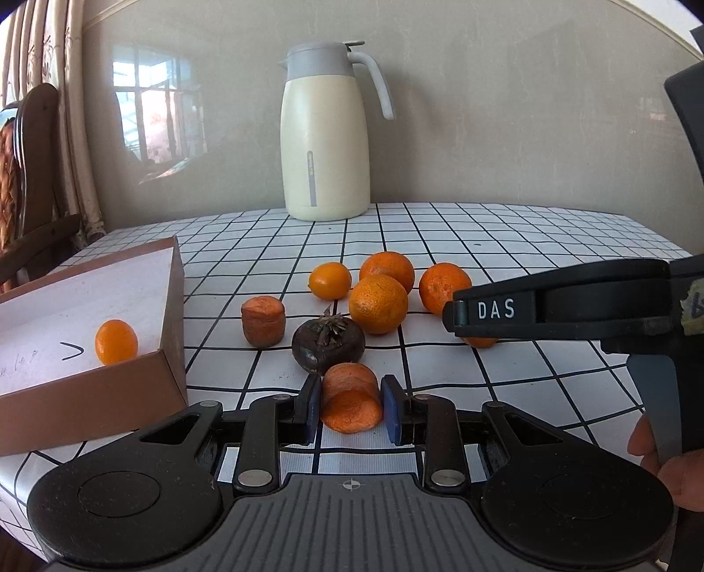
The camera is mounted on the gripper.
[request] how far away is the dark mangosteen near (328,345) from the camera in this shot
[reply] 17.9 cm
[request] What's the distance from my viewpoint to the carrot stub near (263,320)?
[reply] 20.5 cm
[request] Distance of the cream jug near (326,141) from the lens?
[reply] 40.7 cm
[request] How far does the checked tablecloth near (528,247) lie from the point of view of this shot?
[reply] 35.6 cm
[request] Could you tell me how far apart the carrot stub near (263,320) and the cream jug near (326,141) really are?
[reply] 30.9 cm
[request] How much further from the camera does the spot at pixel (122,219) appear to be than the spot at pixel (343,297)?
[reply] 32.9 cm
